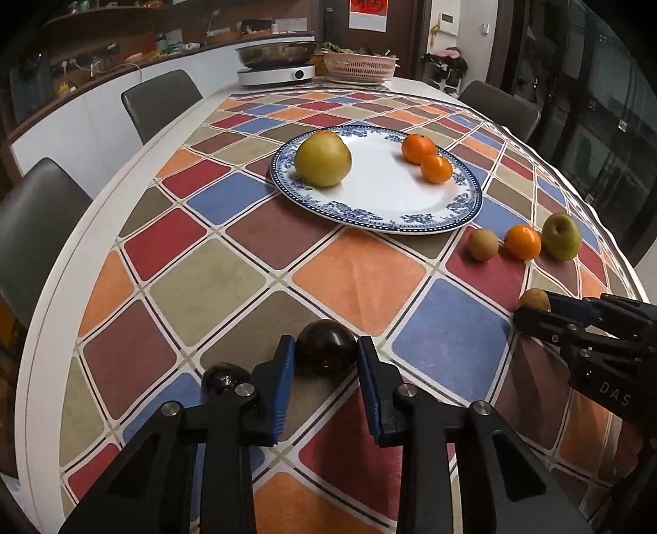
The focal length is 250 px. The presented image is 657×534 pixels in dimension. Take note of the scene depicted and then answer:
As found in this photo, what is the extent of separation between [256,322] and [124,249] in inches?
6.29

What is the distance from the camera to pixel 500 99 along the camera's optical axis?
0.528m

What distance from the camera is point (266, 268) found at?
167 millimetres

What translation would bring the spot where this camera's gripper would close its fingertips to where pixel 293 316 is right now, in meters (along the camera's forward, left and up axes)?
(0.015, 0.018, 0.013)

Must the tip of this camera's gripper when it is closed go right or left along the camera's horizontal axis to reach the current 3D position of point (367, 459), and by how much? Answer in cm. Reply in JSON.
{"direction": "right", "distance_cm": 2.0}

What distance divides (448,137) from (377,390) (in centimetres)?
42.8

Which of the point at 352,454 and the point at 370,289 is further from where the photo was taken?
the point at 370,289

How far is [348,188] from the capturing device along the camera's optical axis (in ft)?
0.720

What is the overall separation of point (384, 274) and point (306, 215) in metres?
0.081

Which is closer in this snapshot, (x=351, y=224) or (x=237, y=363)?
(x=237, y=363)

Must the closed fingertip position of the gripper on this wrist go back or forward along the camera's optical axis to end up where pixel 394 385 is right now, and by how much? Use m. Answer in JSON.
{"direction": "back", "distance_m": 0.049}

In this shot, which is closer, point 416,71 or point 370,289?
point 370,289

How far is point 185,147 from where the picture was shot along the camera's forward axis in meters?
0.307

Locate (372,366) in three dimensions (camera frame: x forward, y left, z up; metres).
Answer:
(0.092, -0.018, -0.033)

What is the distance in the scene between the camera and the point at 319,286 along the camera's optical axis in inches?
6.26

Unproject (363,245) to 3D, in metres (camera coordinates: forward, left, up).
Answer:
(0.181, -0.027, 0.024)

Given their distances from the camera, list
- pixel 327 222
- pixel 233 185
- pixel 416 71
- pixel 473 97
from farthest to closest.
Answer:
pixel 416 71, pixel 473 97, pixel 233 185, pixel 327 222

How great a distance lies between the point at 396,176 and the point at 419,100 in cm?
51.6

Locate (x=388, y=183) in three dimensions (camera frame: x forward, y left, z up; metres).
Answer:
(0.228, -0.061, 0.093)

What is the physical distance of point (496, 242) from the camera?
0.160m

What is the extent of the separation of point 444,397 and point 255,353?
10.8cm

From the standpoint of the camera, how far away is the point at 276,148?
281 mm

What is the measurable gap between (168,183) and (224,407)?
27.8 cm

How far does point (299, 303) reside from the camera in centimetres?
15.1

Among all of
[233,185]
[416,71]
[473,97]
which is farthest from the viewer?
[416,71]

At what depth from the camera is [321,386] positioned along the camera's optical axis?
0.400 feet

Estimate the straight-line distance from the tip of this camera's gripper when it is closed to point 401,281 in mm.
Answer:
68
